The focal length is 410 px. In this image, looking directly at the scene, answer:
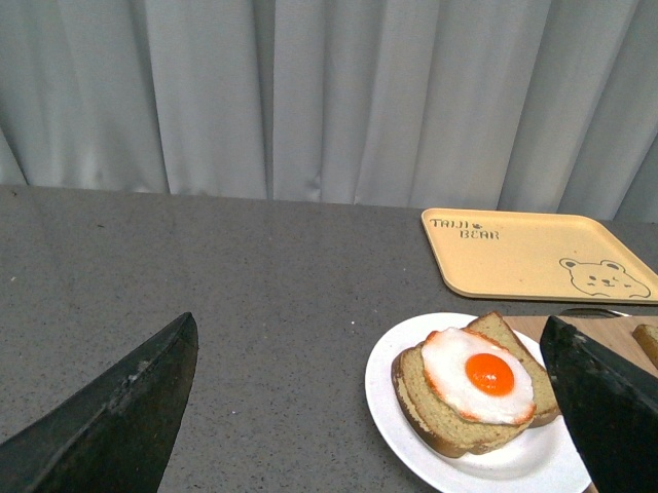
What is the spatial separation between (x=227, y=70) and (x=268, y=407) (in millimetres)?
487

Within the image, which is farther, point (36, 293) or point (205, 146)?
point (205, 146)

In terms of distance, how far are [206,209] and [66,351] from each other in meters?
0.341

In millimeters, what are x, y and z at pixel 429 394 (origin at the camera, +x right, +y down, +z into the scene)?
(84, 119, 342)

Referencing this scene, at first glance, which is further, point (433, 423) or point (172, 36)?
point (172, 36)

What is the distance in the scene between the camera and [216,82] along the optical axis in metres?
0.623

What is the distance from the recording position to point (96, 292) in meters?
0.501

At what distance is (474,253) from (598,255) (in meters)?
0.205

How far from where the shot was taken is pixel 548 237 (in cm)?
68.1

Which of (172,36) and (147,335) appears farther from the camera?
(172,36)

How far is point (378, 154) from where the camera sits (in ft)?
2.223

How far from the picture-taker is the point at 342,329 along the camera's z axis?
469 millimetres

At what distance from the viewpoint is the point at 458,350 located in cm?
36.4

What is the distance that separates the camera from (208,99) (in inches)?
25.13

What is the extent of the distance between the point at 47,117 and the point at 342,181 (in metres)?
0.503

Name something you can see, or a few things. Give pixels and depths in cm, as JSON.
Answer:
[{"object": "plate", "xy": [410, 446], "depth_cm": 33.1}]

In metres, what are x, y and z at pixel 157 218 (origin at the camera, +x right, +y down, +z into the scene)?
(-0.279, -0.056, 0.669)

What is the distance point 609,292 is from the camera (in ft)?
1.841
